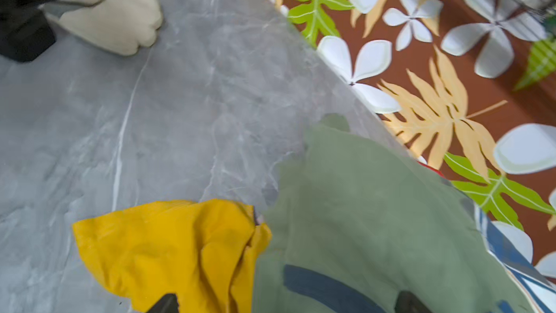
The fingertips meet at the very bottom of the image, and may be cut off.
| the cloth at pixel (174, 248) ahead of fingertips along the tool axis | 0.14 m |
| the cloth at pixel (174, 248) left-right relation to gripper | left |
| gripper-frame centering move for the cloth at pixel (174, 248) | 0.11 m to the left; 0.11 m down |
